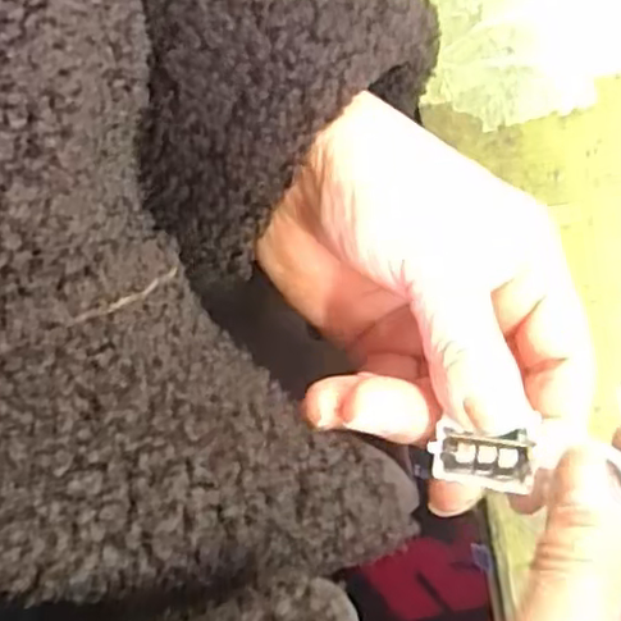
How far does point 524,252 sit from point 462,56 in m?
0.104

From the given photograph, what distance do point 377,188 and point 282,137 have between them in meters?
0.030

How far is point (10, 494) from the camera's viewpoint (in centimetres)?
15.1

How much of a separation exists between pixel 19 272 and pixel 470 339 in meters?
0.110

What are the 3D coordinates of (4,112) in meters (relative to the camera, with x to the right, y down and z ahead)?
(-0.055, -0.037, 0.149)

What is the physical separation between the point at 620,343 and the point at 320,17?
16.1cm

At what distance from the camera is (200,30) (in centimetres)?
21.5

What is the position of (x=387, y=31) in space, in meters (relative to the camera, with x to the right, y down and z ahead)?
(0.022, -0.082, 0.226)

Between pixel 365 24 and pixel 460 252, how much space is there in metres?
0.070

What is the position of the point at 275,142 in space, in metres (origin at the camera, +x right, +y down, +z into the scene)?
(-0.009, -0.045, 0.213)

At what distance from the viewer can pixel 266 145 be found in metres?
0.213

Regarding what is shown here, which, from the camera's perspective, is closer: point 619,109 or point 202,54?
point 202,54

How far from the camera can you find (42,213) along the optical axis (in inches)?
6.13

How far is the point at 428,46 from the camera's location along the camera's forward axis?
10.09 inches

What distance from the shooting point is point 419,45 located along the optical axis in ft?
0.817

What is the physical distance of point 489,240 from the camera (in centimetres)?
22.8

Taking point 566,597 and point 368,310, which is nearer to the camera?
point 566,597

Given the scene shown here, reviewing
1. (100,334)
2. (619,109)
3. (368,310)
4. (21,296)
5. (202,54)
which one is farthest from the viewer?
(619,109)

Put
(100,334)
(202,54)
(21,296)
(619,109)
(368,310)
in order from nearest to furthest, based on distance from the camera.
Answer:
(21,296)
(100,334)
(202,54)
(368,310)
(619,109)

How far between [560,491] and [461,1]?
0.189 metres

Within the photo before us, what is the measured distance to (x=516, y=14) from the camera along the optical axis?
29.4 centimetres

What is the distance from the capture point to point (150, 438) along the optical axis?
168mm

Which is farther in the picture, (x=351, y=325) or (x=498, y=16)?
(x=498, y=16)
